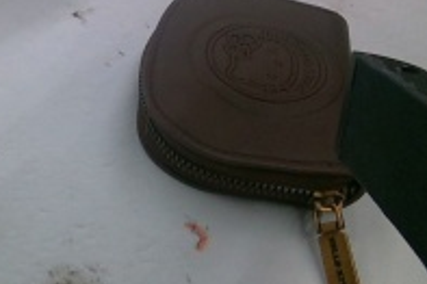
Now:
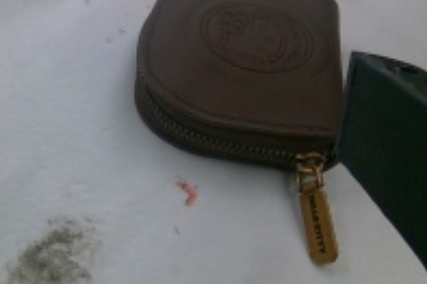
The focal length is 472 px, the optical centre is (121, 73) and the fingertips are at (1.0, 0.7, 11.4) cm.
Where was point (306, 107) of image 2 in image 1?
[323, 141]
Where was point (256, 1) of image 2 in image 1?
[263, 21]
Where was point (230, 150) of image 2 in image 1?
[243, 188]
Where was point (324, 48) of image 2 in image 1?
[336, 75]
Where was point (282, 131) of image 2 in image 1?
[299, 168]
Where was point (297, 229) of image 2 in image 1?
[318, 275]
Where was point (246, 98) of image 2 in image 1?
[258, 132]
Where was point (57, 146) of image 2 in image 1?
[56, 185]
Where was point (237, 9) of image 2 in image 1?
[243, 31]
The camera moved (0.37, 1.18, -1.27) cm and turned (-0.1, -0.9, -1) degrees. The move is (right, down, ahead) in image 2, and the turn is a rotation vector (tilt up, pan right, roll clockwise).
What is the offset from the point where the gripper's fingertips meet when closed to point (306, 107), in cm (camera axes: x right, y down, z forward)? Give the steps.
Same point in image 1: (323, 141)
Lens distortion: small
Without the rotation = (323, 141) rotated by (0.1, 0.9, 1) degrees = (331, 144)
Disparity in y = 144 − 107 = 37 px
Pixels from centre = 144 − 73 = 71 px
Depth = (focal length × move down − pixels from centre × move ahead) / disparity = (472 × 1.18 − 71 × (-1.27)) / 37 = (556.96 − (-90.17)) / 37 = 647.13 / 37 = 17.5 cm
Right of the camera = (x − centre x) × depth / focal length = (306 − 121) × 17.5 / 472 = 6.9 cm
Down from the camera = (y − centre y) × depth / focal length = (107 − 73) × 17.5 / 472 = 1.3 cm
From the fingertips = (right, down, depth) − fingertips = (6.9, 1.3, 17.5) − (1.0, 0.7, 11.4) = (5.9, 0.6, 6.1) cm
Would the fingertips close on that exact spot? no
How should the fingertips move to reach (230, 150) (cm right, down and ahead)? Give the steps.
Same point in image 1: (243, 188)
Lens distortion: small
Without the rotation = (243, 188) rotated by (0.1, 0.9, 1) degrees = (249, 190)
Disparity in y = 190 − 150 = 40 px
Pixels from centre = 190 − 73 = 117 px
Depth = (focal length × move down − pixels from centre × move ahead) / disparity = (472 × 1.18 − 117 × (-1.27)) / 40 = (556.96 − (-148.59)) / 40 = 705.55 / 40 = 17.6 cm
Right of the camera = (x − centre x) × depth / focal length = (230 − 121) × 17.6 / 472 = 4.1 cm
Down from the camera = (y − centre y) × depth / focal length = (150 − 73) × 17.6 / 472 = 2.9 cm
From the fingertips = (right, down, depth) − fingertips = (4.1, 2.9, 17.6) − (1.0, 0.7, 11.4) = (3.1, 2.2, 6.2) cm
Would the fingertips close on that exact spot? no
